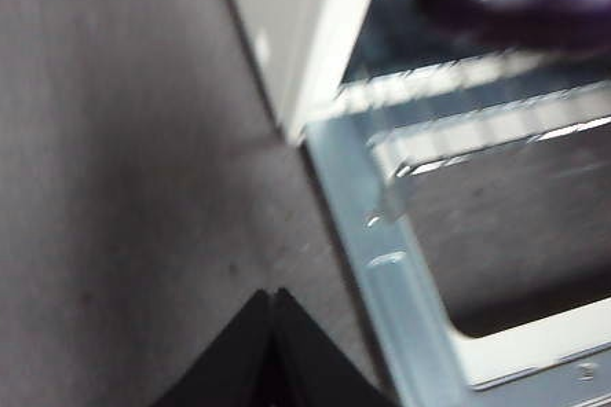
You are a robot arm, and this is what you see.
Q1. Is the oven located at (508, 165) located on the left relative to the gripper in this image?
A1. no

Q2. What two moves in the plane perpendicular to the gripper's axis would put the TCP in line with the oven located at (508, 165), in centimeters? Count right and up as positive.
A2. (13.9, -6.5)

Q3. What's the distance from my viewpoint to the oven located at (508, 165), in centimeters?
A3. 37.3

